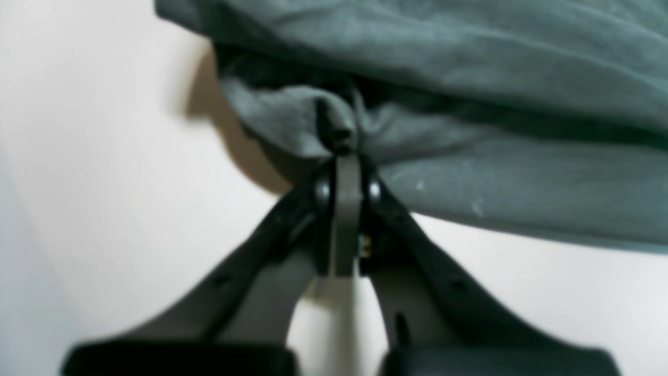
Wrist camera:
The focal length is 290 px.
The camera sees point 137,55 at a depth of 4.8 in.
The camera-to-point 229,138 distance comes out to 4.7 in.
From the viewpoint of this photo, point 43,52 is 4.8 in away.
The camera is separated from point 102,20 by 4.8 in.
